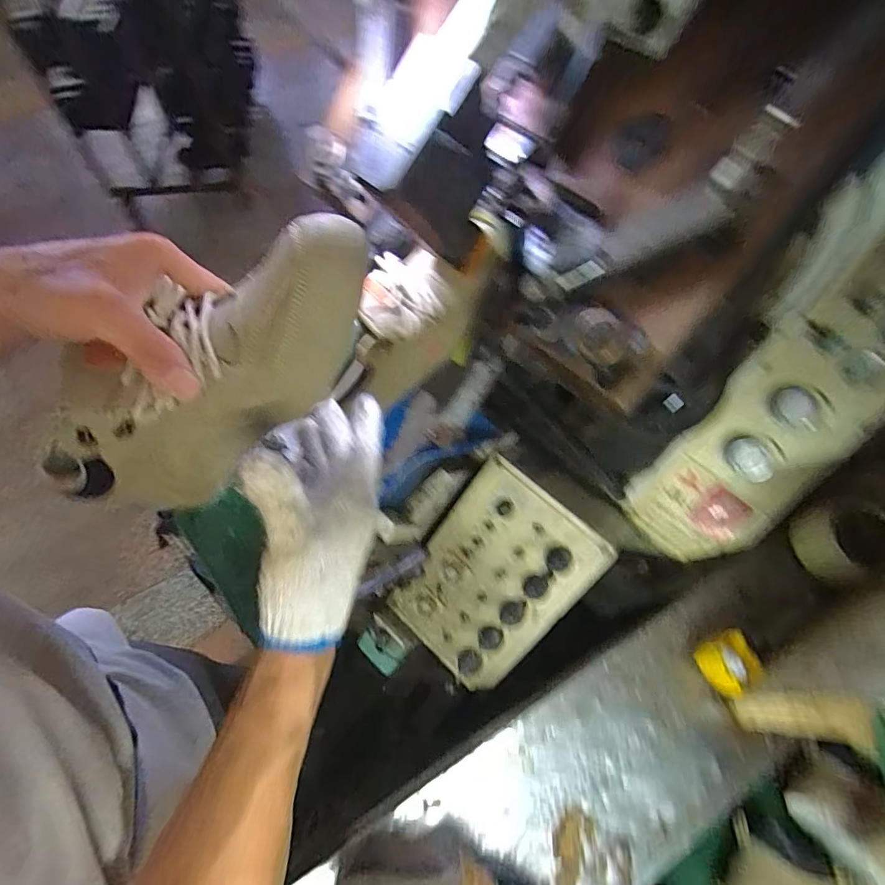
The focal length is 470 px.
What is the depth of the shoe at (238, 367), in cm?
29.6
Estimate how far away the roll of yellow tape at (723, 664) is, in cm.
67.7
